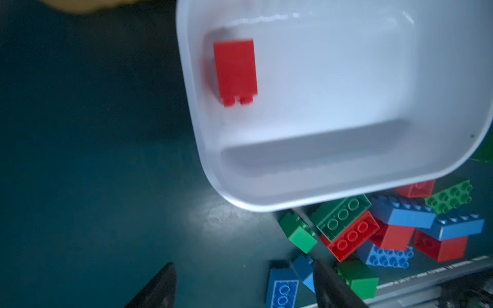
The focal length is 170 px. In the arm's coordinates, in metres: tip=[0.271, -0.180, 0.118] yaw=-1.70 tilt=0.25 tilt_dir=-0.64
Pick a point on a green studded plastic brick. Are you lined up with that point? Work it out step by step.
Green studded plastic brick: pixel (300, 234)
Going straight down, the gripper lands at: (229, 191)
Offset right in the image ≈ 0.077 m
Offset up in the image ≈ -0.042 m
Image right, in the arm's axes = (cos(yaw), sin(yaw)) = (cos(-1.70), sin(-1.70)) = (-0.129, -0.992)
Image up, in the arm's axes = (-sin(yaw), cos(yaw)) = (0.992, -0.129)
Move = offset right × image right + offset up × image up = 0.077 × (-0.129, -0.992) + (-0.042) × (0.992, -0.129) = (-0.052, -0.071) m
Goal = tip + move = (0.271, -0.180) + (-0.052, -0.071) = (0.219, -0.251) m
Length of the move = √((-0.052)² + (-0.071)²) = 0.088 m
Lined up (within 0.02 m)? 0.088 ≥ 0.02, so no
